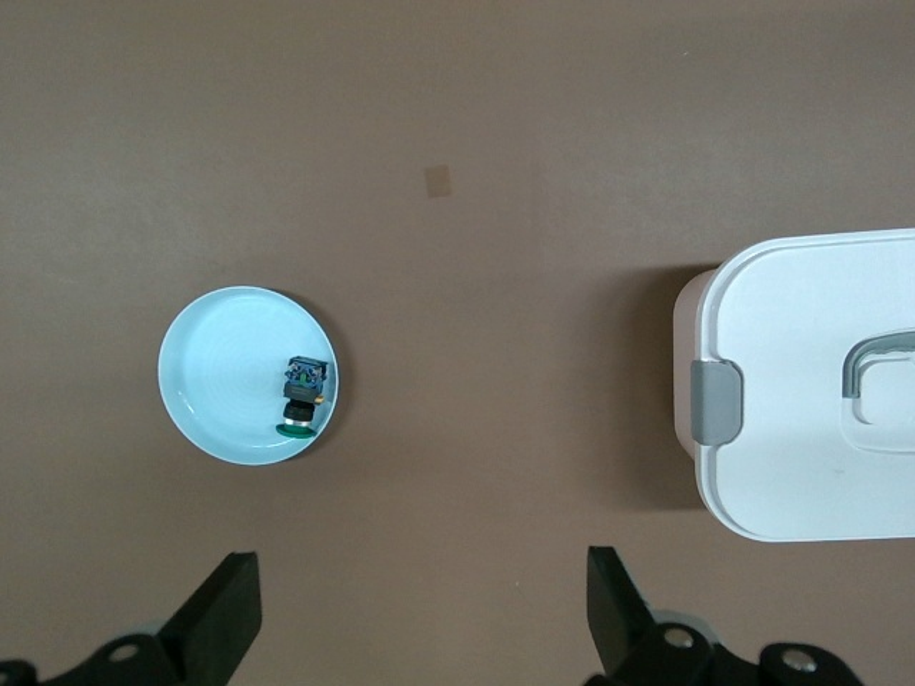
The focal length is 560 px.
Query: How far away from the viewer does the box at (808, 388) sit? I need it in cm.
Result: 41.6cm
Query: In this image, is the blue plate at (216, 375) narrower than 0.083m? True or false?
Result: False
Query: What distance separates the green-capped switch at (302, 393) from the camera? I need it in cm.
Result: 55.0cm
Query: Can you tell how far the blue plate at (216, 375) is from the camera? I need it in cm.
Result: 58.0cm
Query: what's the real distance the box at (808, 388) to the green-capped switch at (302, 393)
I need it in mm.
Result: 441mm
